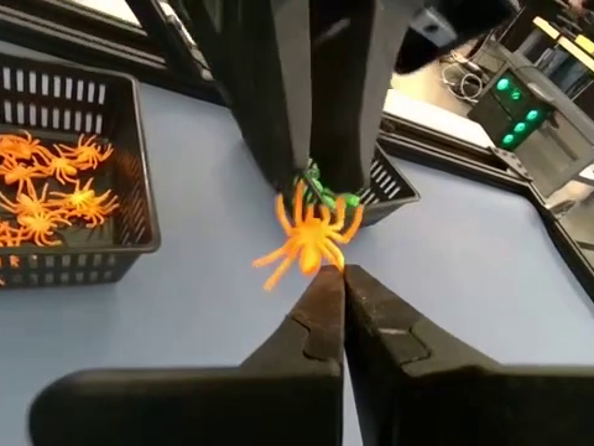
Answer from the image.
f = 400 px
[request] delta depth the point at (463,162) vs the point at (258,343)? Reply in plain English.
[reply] My estimate is 282 mm.
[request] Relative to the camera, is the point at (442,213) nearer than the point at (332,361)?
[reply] Nope.
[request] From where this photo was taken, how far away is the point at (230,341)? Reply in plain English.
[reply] It's about 250 mm away.
